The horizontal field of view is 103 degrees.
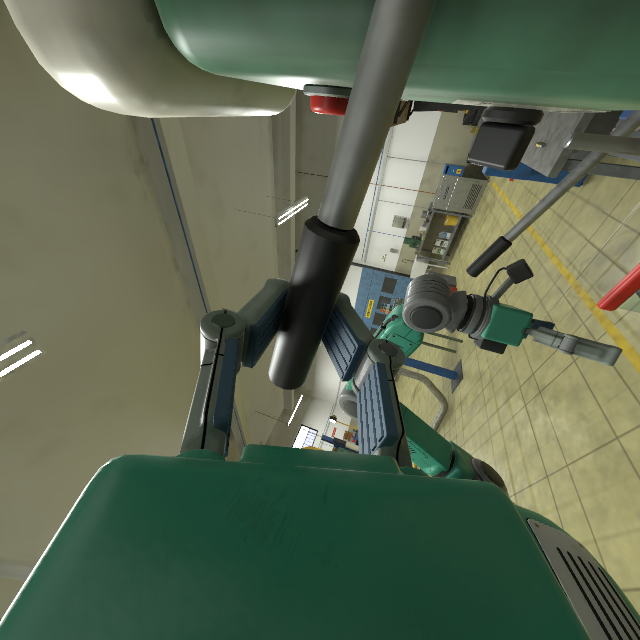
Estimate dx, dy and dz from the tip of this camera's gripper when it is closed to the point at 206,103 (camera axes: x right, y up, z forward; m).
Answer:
(-0.062, 0.130, 0.029)

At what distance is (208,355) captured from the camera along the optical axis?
83mm

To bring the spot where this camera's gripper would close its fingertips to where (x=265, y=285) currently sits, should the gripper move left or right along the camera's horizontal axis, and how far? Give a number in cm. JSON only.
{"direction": "left", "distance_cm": 1.7}

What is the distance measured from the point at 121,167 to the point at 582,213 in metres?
4.82

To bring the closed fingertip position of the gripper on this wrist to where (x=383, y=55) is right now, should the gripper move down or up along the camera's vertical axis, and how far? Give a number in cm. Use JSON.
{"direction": "up", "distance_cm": 6.1}

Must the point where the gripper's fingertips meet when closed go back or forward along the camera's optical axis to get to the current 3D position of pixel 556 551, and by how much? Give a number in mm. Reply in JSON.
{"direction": "forward", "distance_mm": 301}

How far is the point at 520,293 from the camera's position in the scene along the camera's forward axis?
284.4 cm

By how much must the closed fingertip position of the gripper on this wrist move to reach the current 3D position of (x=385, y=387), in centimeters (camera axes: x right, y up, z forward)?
(2.9, -2.5, -4.3)

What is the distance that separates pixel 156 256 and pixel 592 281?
4.92m

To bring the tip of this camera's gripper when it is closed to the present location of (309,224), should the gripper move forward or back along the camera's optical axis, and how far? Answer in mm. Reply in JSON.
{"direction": "back", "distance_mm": 37}

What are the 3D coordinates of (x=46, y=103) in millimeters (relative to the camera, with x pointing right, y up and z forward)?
(-2501, 1979, 2321)

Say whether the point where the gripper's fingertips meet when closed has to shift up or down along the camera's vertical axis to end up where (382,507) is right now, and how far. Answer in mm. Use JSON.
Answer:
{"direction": "down", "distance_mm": 33}

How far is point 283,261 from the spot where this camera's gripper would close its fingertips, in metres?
7.90

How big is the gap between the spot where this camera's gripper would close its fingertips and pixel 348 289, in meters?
9.04

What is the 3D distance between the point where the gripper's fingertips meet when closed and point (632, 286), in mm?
324

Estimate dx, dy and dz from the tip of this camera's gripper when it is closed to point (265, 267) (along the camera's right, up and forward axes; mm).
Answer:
(-1534, 1482, 7056)

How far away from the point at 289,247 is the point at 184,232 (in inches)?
159.46

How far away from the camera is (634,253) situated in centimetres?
161.9

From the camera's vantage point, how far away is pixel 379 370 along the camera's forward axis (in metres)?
0.09

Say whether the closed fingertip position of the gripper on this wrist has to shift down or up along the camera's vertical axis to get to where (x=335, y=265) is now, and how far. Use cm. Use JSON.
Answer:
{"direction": "up", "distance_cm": 1.7}
